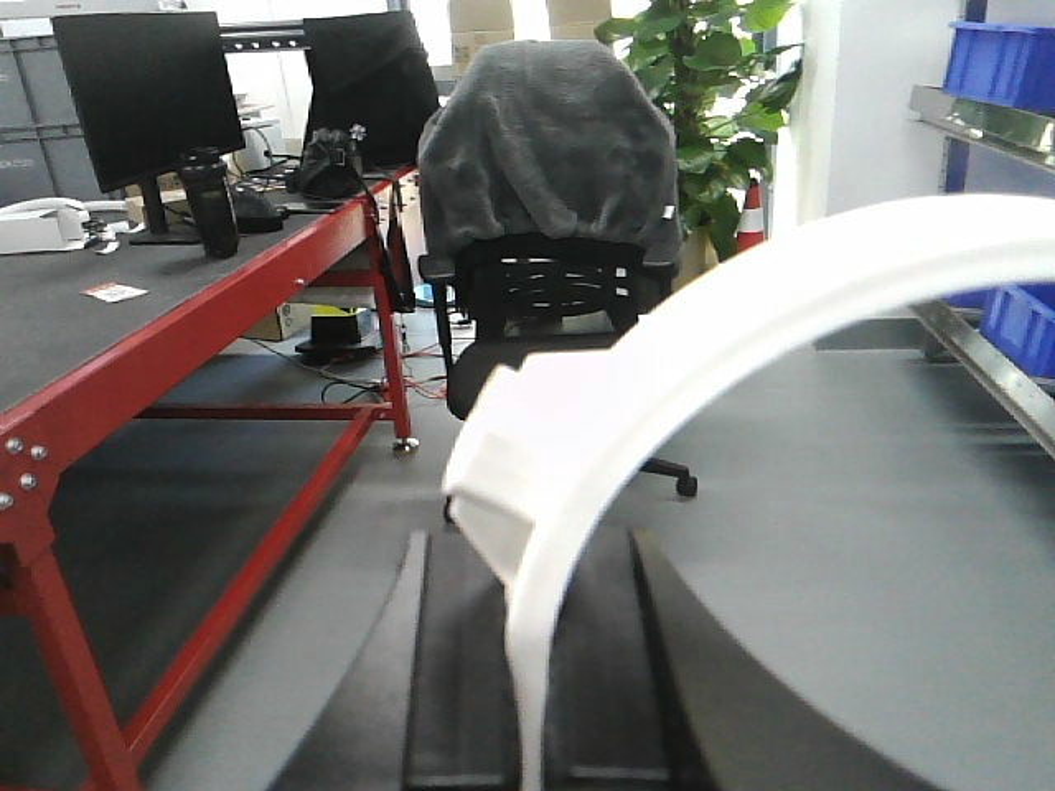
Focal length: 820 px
Question: How long is it, the black bottle, in feet? Answer in JSON.
Answer: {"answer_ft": 0.7}

Question: narrower than 0.6ft, the black bottle? Answer in JSON.
Answer: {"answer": true}

Question: Which one is less deep in the scene, the monitor or the leafy plant? Answer in JSON.
Answer: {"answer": "monitor"}

Question: Tell me the distance between the camera and the blocky white fitting. [feet] Answer in JSON.
Answer: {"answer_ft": 0.3}

